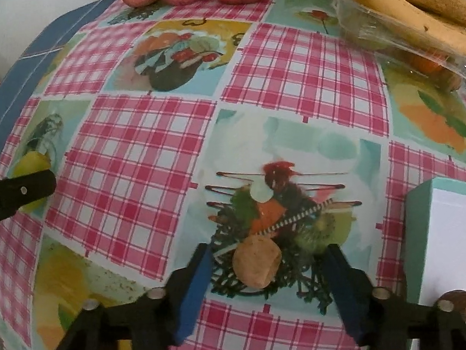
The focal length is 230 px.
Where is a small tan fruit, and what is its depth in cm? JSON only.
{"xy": [257, 267], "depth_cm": 10.1}
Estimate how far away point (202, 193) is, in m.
0.130
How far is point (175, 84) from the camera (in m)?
0.153
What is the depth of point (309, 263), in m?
0.120
